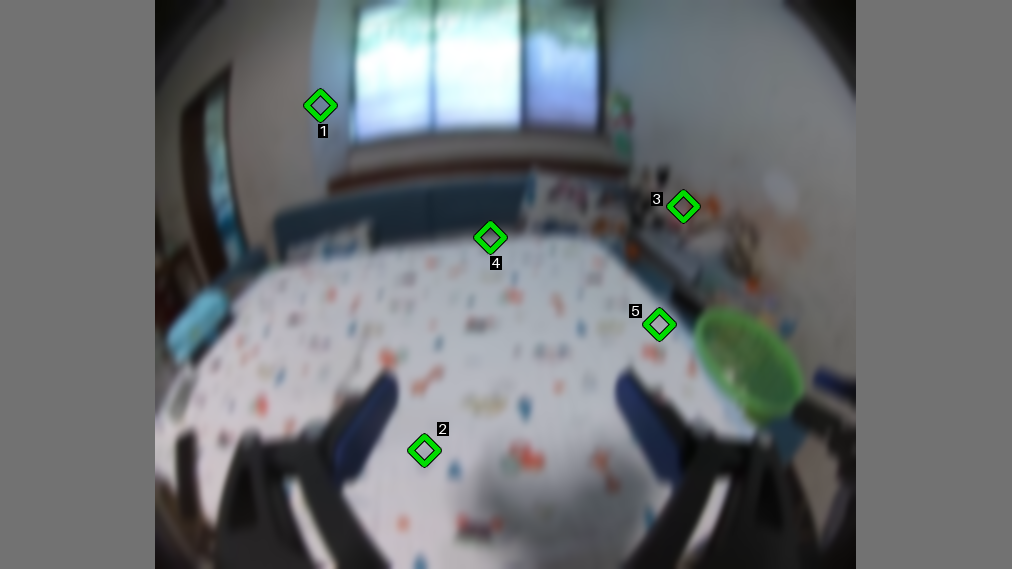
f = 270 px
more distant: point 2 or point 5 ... point 5
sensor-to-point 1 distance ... 1066 mm
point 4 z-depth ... 1366 mm
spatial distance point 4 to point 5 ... 1087 mm
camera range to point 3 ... 1113 mm
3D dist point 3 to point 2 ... 1473 mm
